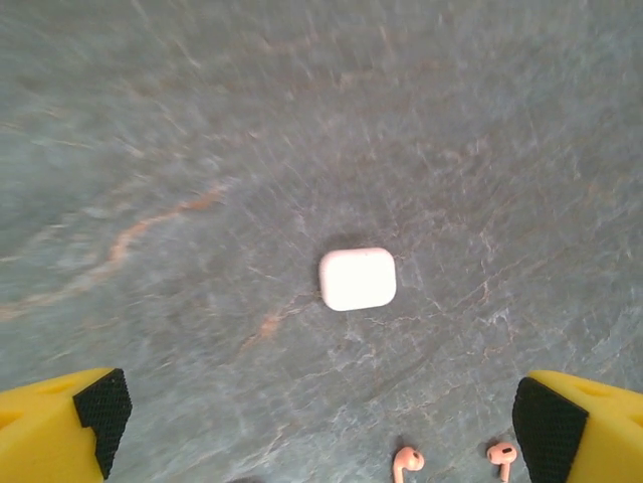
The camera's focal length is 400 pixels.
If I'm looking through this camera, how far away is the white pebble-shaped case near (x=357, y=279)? Depth: 28.7 centimetres.
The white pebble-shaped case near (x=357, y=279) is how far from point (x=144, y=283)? 14.6 centimetres or so.
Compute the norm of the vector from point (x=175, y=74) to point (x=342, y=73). My estimate is 13.3 centimetres.
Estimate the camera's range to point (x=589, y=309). Around 38.7 centimetres.
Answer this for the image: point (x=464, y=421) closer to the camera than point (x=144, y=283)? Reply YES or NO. NO
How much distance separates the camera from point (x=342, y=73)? It's roughly 32.8 centimetres from the lens.
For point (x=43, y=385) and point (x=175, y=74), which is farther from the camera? Point (x=175, y=74).
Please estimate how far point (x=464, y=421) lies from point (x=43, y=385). That's roughly 32.8 centimetres.
